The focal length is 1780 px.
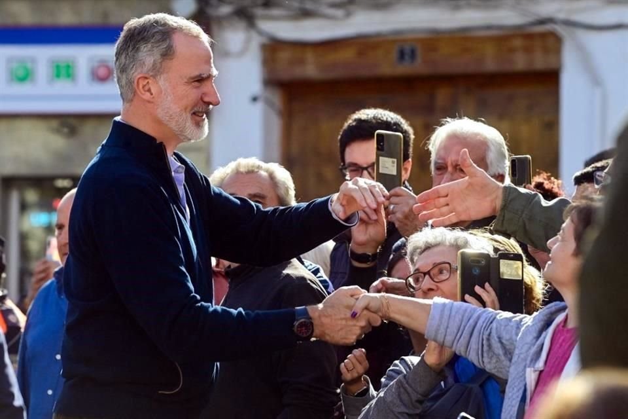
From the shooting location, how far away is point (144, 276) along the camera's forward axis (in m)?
4.81

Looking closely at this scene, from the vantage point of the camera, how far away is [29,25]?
47.9 feet

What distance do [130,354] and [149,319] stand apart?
0.19m

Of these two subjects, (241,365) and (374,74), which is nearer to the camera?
(241,365)

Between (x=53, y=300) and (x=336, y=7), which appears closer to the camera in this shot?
(x=53, y=300)

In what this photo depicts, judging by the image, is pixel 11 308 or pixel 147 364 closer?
pixel 147 364

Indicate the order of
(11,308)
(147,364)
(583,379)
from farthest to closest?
(11,308) > (147,364) > (583,379)

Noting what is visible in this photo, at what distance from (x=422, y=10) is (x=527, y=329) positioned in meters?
8.98

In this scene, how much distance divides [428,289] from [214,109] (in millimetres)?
8735

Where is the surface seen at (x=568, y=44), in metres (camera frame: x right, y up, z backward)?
(1.87, 1.21, -13.02)

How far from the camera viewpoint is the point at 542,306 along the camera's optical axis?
5955 mm

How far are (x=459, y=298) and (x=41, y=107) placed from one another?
9787mm

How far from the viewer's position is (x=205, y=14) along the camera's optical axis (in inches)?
554

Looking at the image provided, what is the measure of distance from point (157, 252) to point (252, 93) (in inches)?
368

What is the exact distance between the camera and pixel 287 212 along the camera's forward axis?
5604 millimetres

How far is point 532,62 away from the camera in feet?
43.3

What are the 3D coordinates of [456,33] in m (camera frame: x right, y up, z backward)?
(1.07, 1.33, -13.41)

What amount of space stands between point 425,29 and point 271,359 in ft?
25.5

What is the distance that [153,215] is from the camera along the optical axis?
4896mm

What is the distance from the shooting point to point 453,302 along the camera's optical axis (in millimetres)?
4980

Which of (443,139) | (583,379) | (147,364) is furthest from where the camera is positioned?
(443,139)

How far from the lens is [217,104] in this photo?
5.38 metres

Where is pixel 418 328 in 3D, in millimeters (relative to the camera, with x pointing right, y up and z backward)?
(293, -331, -4953)
